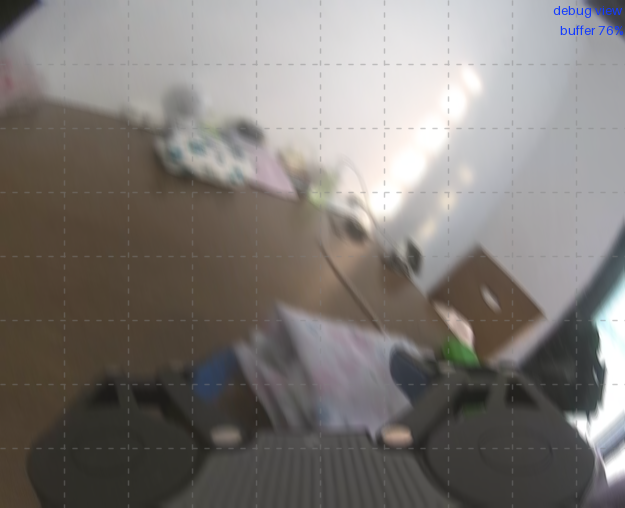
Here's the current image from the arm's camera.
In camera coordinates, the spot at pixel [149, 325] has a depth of 6.1 inches.
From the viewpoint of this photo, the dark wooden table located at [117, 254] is 6.7 inches away.
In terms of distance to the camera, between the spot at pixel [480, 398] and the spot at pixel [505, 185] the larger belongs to the spot at pixel [505, 185].
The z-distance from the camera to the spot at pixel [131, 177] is 8.8 inches.
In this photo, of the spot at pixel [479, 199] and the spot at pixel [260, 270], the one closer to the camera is the spot at pixel [260, 270].
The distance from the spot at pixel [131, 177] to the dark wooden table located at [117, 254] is 4.0 inches.
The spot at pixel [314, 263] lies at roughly 12.5 inches from the camera.
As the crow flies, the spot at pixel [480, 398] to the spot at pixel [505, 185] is 54.7 inches.
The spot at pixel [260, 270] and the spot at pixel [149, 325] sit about 4.6 inches from each other.
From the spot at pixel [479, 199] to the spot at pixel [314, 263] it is 44.6 inches.
